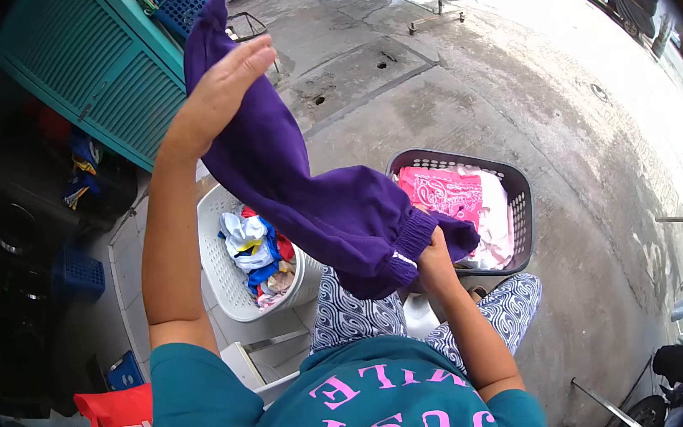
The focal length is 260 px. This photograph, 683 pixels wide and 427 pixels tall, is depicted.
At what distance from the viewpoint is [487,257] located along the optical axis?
23.81 inches

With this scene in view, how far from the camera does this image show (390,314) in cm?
48.9

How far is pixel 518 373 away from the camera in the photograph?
25.5 cm

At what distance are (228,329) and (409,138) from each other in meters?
1.27

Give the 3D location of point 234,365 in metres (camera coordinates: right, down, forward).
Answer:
(-0.252, 0.353, 0.490)

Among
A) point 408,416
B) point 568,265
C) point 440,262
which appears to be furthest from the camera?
point 568,265

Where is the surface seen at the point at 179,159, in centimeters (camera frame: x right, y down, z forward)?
(-13.3, -4.6, 18.0)

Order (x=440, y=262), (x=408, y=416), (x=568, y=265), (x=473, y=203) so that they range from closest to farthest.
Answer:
(x=408, y=416)
(x=440, y=262)
(x=473, y=203)
(x=568, y=265)

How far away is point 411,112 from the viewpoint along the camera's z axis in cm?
121.8

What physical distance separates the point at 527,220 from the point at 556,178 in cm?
72.4

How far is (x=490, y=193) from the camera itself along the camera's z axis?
634mm

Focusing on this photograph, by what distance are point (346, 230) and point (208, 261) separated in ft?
2.17

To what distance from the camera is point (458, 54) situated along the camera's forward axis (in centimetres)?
137.5

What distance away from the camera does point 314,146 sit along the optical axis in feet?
4.10

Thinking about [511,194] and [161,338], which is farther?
[511,194]

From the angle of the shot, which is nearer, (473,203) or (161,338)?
(161,338)

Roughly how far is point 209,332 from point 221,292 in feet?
1.66

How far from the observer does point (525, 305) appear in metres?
0.43

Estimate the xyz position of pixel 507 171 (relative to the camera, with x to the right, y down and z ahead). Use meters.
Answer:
(0.498, -0.132, 0.650)

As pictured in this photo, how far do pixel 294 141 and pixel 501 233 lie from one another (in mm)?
640

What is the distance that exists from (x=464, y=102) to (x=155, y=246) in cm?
147.5

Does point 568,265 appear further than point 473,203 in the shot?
Yes

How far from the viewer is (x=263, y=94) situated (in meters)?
0.24
